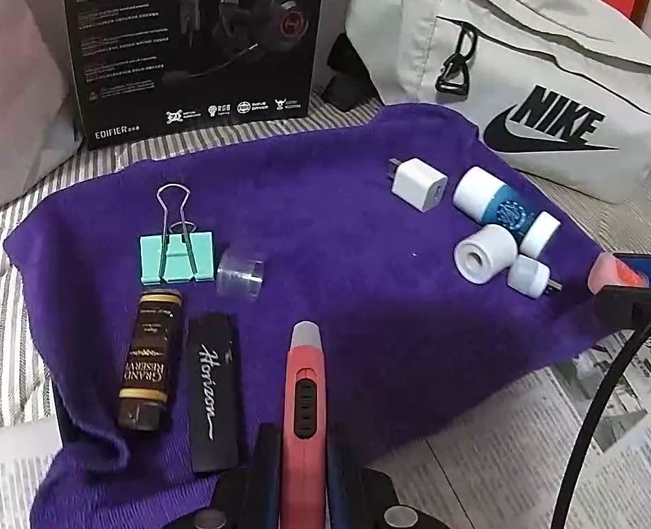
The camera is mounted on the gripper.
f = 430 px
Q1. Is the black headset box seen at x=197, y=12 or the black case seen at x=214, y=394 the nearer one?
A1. black case

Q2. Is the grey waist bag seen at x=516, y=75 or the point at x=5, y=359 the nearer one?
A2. point at x=5, y=359

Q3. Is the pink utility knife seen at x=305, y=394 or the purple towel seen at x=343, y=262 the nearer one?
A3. pink utility knife

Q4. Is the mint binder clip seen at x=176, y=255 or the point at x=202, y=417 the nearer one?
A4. point at x=202, y=417

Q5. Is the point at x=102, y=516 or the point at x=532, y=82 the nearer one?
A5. point at x=102, y=516

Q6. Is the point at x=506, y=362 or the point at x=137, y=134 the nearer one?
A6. point at x=506, y=362

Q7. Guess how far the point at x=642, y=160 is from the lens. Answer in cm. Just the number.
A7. 35

